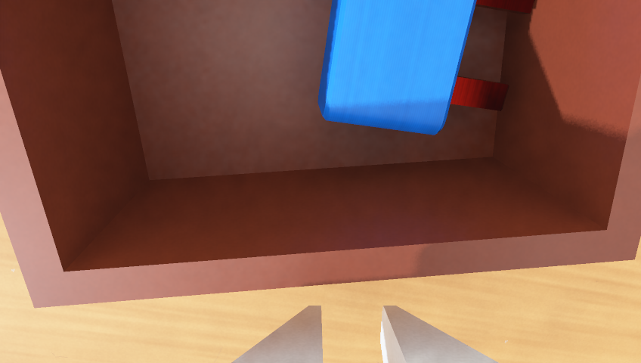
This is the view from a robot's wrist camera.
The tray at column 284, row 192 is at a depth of 10.0 cm.
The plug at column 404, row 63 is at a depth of 8.4 cm.
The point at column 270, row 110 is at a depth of 10.9 cm.
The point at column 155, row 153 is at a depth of 11.1 cm.
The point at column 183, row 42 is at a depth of 10.2 cm.
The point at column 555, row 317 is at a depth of 14.4 cm.
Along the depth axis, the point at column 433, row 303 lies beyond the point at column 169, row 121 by 3.0 cm.
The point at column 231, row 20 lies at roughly 10.1 cm from the camera.
